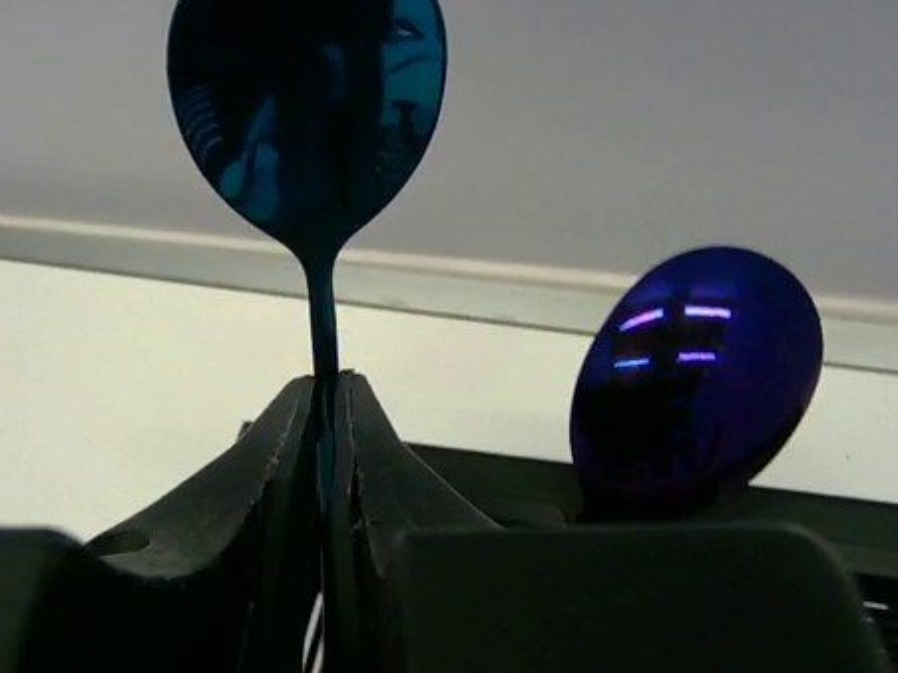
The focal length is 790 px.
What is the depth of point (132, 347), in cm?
39.4
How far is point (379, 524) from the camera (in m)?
0.079
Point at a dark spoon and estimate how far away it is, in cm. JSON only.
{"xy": [697, 379], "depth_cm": 13.7}
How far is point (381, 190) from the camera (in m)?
0.122
